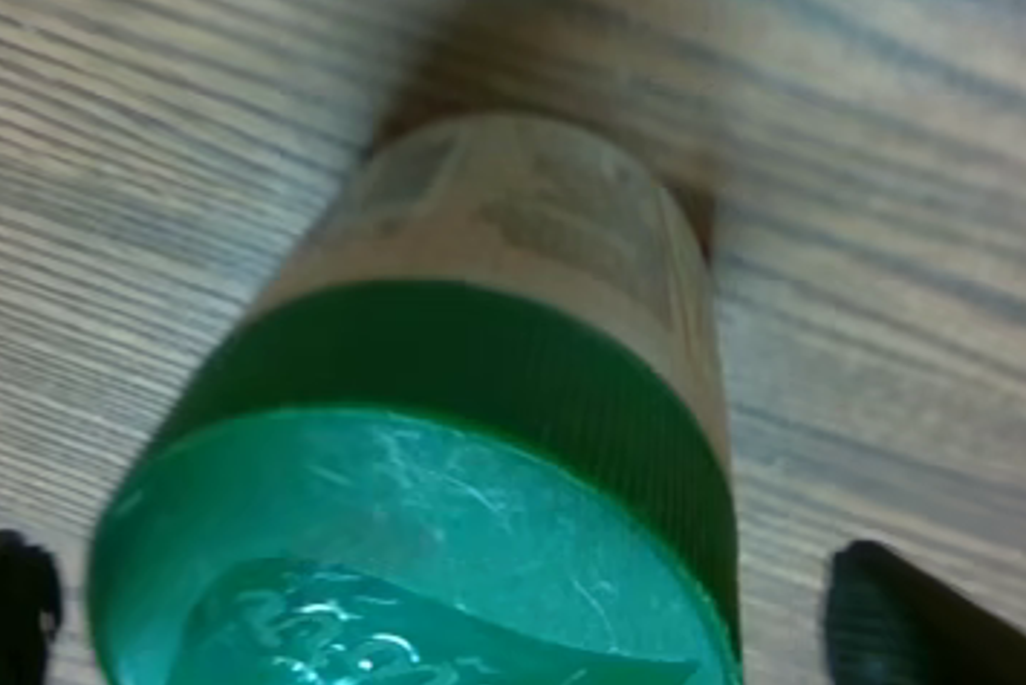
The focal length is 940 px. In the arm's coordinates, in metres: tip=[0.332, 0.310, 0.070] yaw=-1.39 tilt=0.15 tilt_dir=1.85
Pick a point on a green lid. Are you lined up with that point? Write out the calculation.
Green lid: pixel (411, 576)
Spot straight below the gripper: (455, 586)
Offset right in the picture ~ -0.002 m
Offset up in the picture ~ 0.013 m
Picture right, in the arm's axes = (cos(yaw), sin(yaw)) = (cos(-1.39), sin(-1.39)) = (0.180, -0.984)
Picture up, in the arm's axes = (-sin(yaw), cos(yaw)) = (0.984, 0.180)
Move = offset right * picture right + offset up * picture up = -0.002 * (0.180, -0.984) + 0.013 * (0.984, 0.180) = (0.012, 0.004) m
Goal = tip + move = (0.332, 0.310) + (0.012, 0.004) = (0.344, 0.314) m
Length of the move = sqrt(0.012**2 + 0.004**2) = 0.013 m
Lined up (within 0.02 m)? 0.013 < 0.02, so yes
